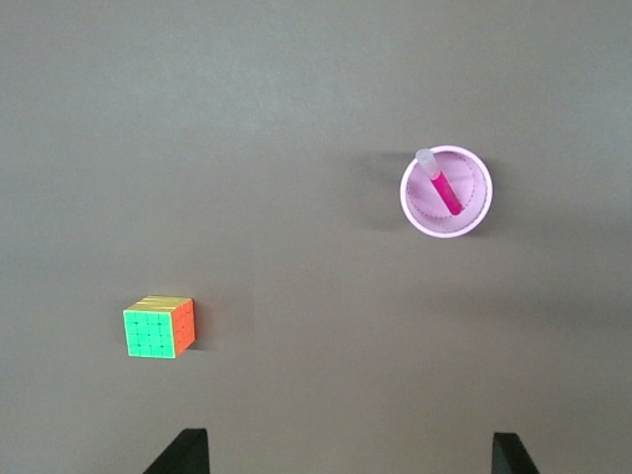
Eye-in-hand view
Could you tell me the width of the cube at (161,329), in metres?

approximately 0.082 m

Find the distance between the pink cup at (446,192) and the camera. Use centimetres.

approximately 51.1 cm

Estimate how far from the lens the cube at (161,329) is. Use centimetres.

approximately 56.8 cm

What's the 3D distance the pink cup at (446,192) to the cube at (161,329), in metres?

approximately 0.366 m

